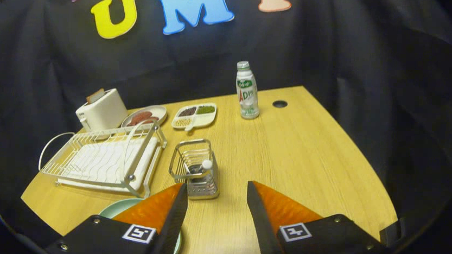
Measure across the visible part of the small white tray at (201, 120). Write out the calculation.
Physical span ≈ 16.0 cm
Edges: (173, 118), (216, 113)
Span in pixels = √((216 - 173)² + (118 - 113)²) = 43 px
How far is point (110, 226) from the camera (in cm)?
5.9
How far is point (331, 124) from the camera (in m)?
0.44
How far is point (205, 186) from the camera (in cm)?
30.1
